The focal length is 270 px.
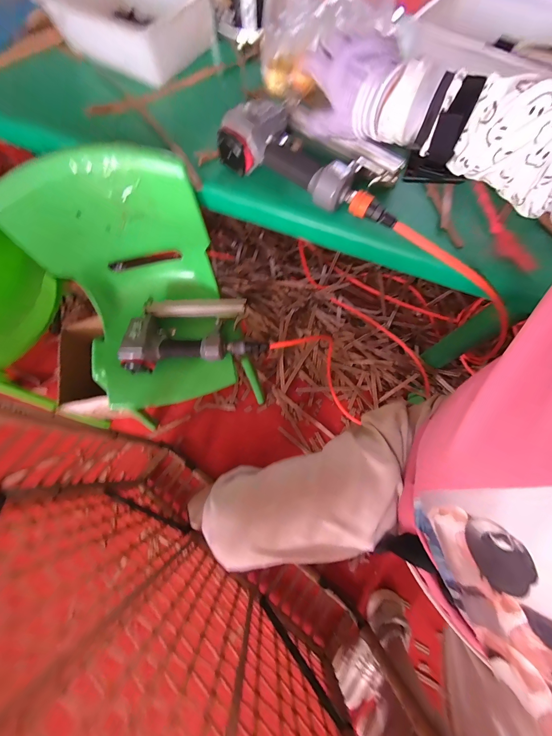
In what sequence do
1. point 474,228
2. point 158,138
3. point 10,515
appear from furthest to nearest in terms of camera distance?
point 158,138 → point 474,228 → point 10,515

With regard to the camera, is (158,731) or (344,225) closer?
(158,731)

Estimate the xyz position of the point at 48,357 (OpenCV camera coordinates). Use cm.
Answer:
(-72.2, -3.3, 86.4)

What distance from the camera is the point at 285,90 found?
480 mm

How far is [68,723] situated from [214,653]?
0.241 meters

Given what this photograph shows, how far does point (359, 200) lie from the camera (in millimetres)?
372

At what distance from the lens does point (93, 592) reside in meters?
0.335

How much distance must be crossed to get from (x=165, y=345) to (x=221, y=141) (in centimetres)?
34.3

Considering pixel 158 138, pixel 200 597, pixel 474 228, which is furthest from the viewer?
pixel 200 597

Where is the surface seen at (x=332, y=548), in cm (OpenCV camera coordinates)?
(7.3, 23.4, 35.4)

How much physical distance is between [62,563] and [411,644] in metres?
0.789

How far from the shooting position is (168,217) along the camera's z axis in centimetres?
46.3

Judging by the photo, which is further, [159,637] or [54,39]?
[54,39]

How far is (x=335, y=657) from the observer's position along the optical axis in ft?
2.003

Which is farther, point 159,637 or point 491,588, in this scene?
point 159,637

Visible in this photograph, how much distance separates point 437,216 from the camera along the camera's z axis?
1.305 ft

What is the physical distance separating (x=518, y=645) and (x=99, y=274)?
717 millimetres

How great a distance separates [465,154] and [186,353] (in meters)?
0.494

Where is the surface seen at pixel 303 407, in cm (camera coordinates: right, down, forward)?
(8.0, 11.7, 80.1)

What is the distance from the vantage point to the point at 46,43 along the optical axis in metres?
0.523

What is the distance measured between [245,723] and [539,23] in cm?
111.9

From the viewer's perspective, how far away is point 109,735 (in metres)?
0.235

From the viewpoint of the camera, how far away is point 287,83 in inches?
18.55
